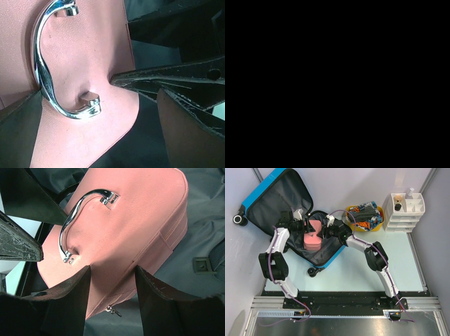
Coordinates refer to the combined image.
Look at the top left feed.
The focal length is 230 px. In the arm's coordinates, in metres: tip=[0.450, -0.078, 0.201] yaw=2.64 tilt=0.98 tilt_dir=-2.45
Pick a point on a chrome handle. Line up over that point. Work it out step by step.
Chrome handle: pixel (39, 60)
Where the gripper would land: (81, 90)
Error right in the image ~ -0.036 m
Error up in the image ~ 0.021 m
Image right, in the arm's axes = (cos(yaw), sin(yaw)) = (cos(2.64), sin(2.64)) = (-0.877, 0.481)
Image up, in the arm's axes = (-sin(yaw), cos(yaw)) = (-0.481, -0.877)
Move = error right * image right + error up * image up = -0.036 * (-0.877, 0.481) + 0.021 * (-0.481, -0.877) = (0.021, -0.036) m
New position = tip + move = (0.450, -0.078) + (0.021, -0.036) = (0.471, -0.114) m
Distance to move = sqrt(0.021**2 + (-0.036)**2) = 0.042 m
Lined up before the move (within 0.02 m)? 0.042 >= 0.02, so no
